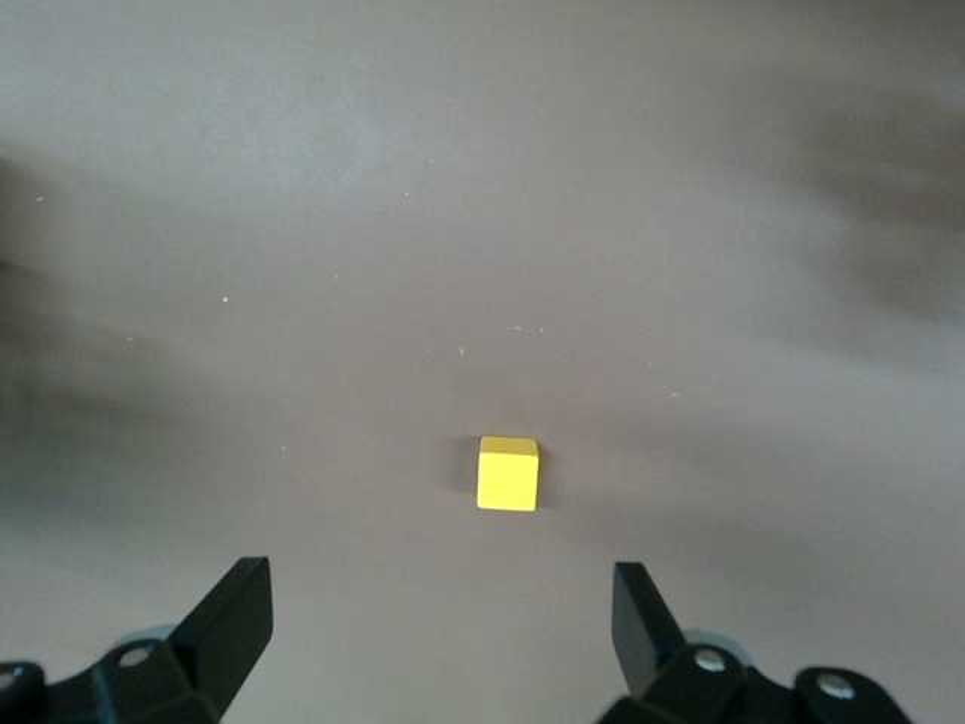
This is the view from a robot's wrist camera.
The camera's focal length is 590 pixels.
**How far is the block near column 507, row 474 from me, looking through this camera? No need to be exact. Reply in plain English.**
Along the camera's viewing axis, the block near column 507, row 474 is 19 inches out.

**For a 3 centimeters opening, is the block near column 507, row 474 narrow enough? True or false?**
False.

